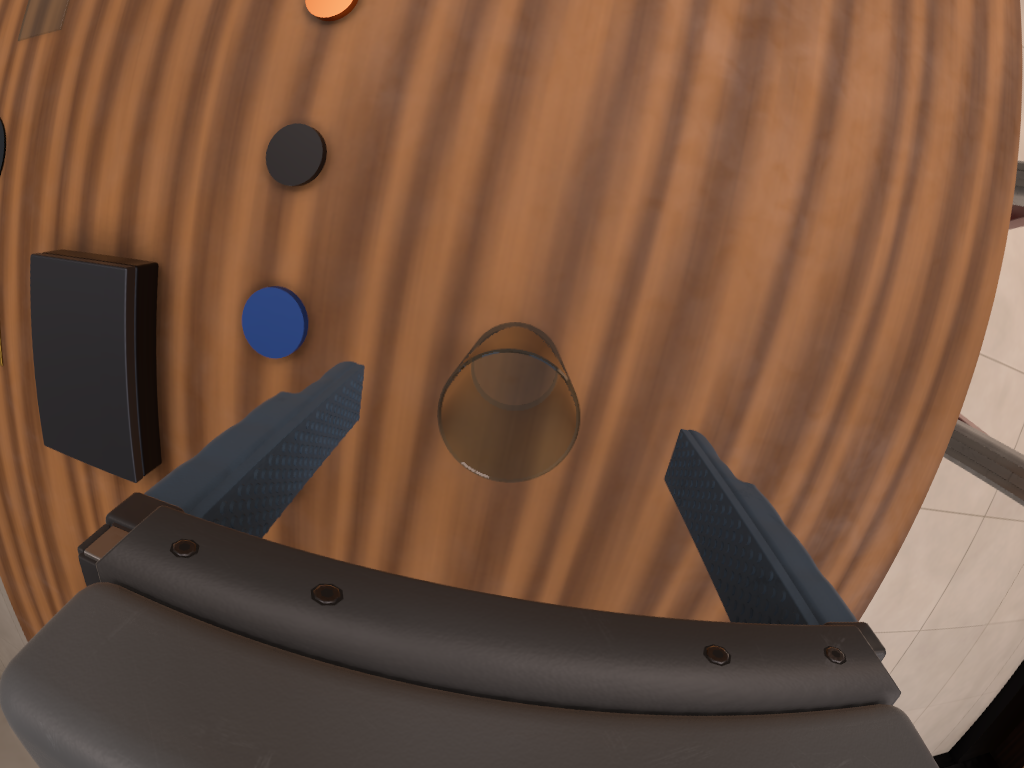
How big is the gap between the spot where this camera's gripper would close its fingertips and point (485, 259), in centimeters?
16.3

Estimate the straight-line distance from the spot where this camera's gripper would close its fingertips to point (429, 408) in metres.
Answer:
0.17

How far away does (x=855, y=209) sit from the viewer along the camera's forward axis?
0.31m

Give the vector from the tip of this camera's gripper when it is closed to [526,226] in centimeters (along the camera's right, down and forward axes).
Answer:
(0.7, -11.8, 12.2)

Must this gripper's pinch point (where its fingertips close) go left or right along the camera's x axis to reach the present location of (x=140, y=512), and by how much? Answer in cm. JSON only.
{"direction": "left", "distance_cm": 7.5}

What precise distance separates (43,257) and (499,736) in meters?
0.48

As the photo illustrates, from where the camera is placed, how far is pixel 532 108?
1.003 ft

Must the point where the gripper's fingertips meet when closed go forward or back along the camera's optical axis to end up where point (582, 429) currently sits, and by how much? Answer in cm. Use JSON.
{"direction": "forward", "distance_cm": 16.1}

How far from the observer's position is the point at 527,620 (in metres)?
0.07

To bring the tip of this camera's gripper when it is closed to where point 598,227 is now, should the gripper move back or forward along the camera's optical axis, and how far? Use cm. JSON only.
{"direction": "forward", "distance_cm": 12.0}

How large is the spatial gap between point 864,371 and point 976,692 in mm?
2837

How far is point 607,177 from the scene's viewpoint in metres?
0.32

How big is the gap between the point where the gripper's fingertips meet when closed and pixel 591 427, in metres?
0.17

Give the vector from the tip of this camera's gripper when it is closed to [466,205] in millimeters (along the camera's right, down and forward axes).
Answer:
(-32, -132, 119)

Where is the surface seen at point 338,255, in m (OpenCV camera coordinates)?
(-0.119, -0.088, 0.339)

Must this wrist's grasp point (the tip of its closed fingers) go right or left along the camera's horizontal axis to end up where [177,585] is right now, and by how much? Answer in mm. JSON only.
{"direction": "left", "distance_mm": 49}

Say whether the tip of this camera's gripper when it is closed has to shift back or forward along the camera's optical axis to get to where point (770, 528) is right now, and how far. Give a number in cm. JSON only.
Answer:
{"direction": "back", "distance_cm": 7.5}

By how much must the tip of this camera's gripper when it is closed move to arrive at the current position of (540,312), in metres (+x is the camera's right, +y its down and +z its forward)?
(0.016, -0.064, 0.138)

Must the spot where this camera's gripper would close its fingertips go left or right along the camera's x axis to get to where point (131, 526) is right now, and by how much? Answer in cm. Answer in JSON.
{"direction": "left", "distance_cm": 7.5}

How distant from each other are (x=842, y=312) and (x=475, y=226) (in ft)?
0.90
